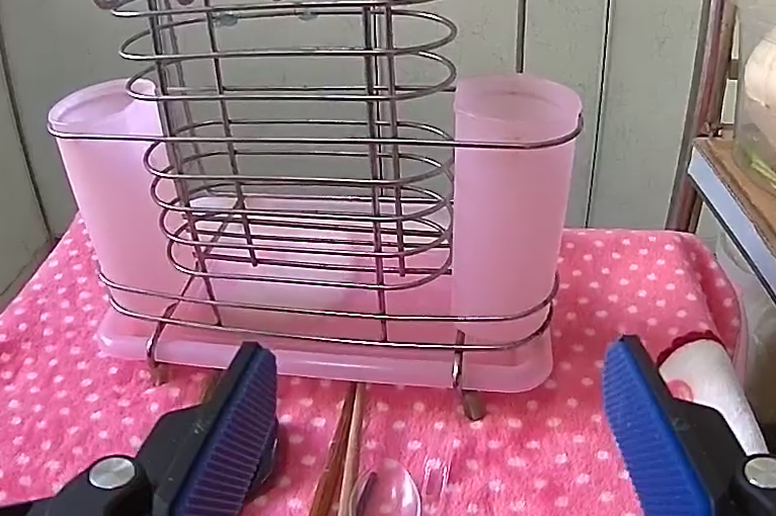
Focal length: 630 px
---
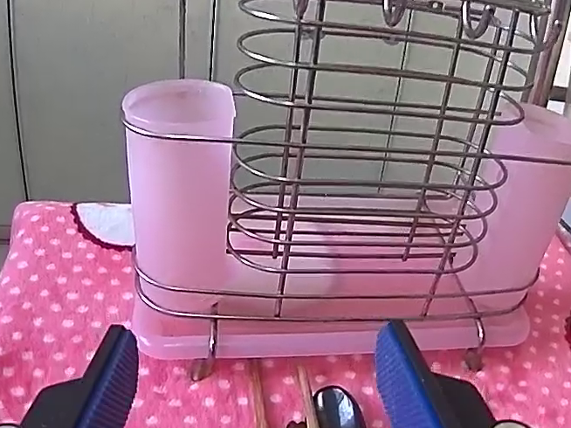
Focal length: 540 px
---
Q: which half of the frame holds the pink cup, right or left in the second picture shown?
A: Left.
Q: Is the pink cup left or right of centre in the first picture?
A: Right.
